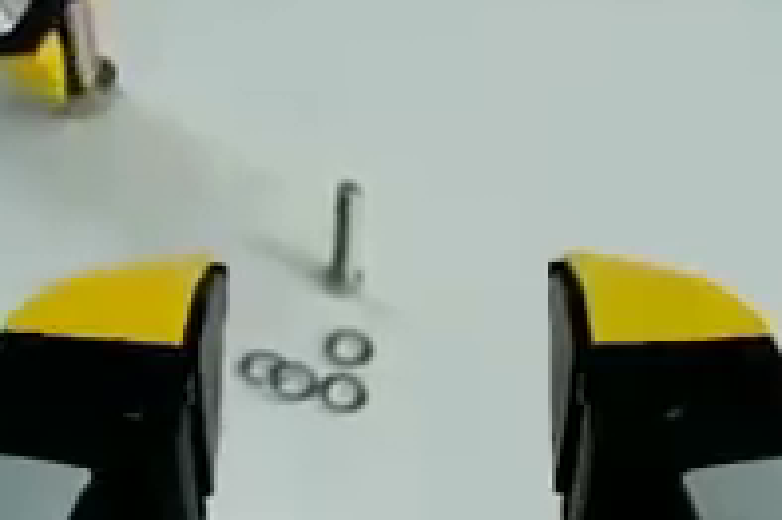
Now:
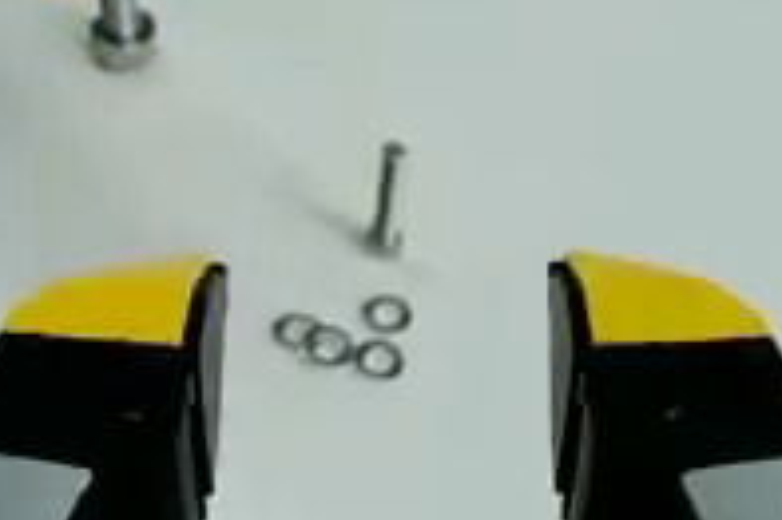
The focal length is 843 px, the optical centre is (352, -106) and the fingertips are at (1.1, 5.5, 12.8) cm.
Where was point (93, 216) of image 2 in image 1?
[58, 253]
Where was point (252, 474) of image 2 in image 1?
[237, 487]
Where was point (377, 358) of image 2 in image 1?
[340, 391]
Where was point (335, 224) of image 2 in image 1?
[295, 262]
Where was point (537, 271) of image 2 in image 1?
[534, 277]
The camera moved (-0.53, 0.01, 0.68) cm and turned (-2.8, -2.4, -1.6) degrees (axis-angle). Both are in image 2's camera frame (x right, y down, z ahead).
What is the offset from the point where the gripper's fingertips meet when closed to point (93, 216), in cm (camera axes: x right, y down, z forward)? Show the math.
Match in image 1: (58, 253)
Lens distortion: too large to triangulate
Depth ≈ 32.1 cm
Right of the camera ≈ -10.8 cm
Down from the camera ≈ 13.4 cm
From the fingertips = (right, down, depth) - fingertips = (-10.8, 13.4, 32.1) - (1.1, 5.5, 12.8) = (-11.9, 7.9, 19.3) cm
Would closing now pinch that exact spot? no
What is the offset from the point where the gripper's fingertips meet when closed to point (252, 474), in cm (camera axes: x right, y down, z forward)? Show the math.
Match in image 1: (237, 487)
Lens distortion: too large to triangulate
Depth ≈ 22.8 cm
Right of the camera ≈ -3.3 cm
Down from the camera ≈ 19.1 cm
From the fingertips = (right, down, depth) - fingertips = (-3.3, 19.1, 22.8) - (1.1, 5.5, 12.8) = (-4.4, 13.6, 10.0) cm
Would closing now pinch that exact spot? no
